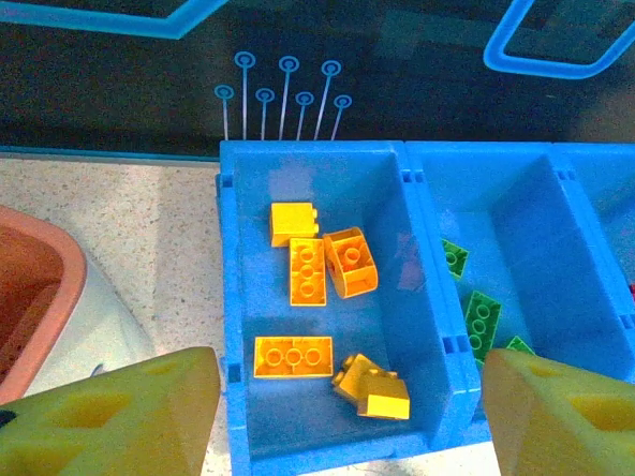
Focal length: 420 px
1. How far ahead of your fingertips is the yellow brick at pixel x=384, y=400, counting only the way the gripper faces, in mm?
around 142 mm
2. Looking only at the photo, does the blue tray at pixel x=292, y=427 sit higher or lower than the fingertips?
lower
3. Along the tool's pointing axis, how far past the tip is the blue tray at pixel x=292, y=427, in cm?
around 15.6 cm
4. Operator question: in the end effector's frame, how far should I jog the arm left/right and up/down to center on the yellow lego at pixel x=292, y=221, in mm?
left by 53 mm, down by 106 mm
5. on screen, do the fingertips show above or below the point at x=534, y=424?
above
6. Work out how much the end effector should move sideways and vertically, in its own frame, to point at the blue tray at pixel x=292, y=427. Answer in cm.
left by 4.6 cm, down by 23.3 cm
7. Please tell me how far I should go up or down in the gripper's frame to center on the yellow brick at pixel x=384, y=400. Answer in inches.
down by 7.2 in
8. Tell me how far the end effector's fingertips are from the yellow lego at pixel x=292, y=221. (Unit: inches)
around 11.8 in
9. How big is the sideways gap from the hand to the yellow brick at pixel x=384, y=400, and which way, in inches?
right by 1.0 in
